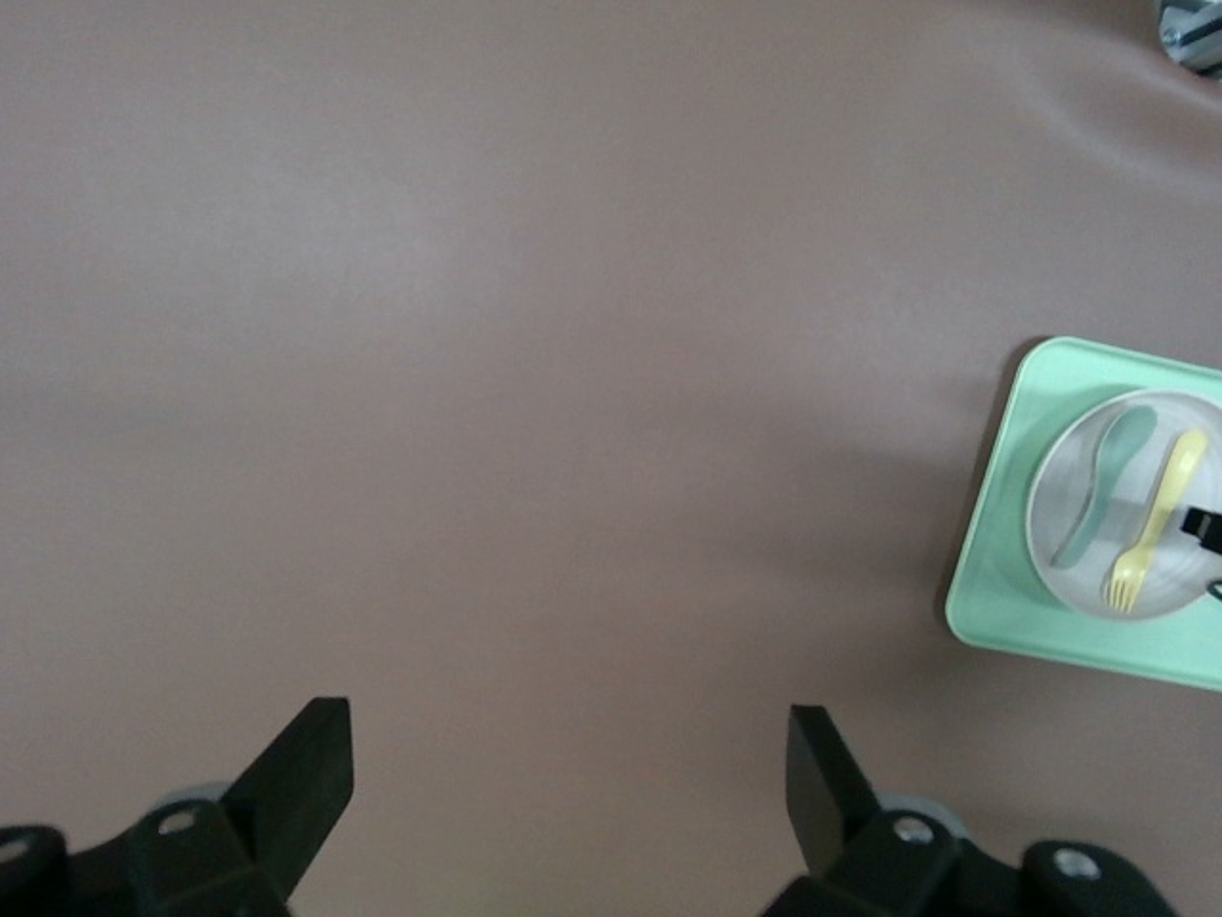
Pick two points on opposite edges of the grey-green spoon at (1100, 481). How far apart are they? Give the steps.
True size ≈ 14.7 cm
Opposite edges: (1053, 566), (1144, 405)
Apparent size = sqrt((1144 - 1053)^2 + (566 - 405)^2) = 185 px
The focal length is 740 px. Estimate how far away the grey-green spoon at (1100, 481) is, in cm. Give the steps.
Distance = focal length * true size / apparent size = 740 * 14.7 / 185 = 58.8 cm
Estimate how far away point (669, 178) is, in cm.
55.7
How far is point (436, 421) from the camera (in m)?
0.58
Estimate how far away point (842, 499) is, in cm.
61.0
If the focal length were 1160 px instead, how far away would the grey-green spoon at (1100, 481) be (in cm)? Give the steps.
Distance = focal length * true size / apparent size = 1160 * 14.7 / 185 = 92.2 cm
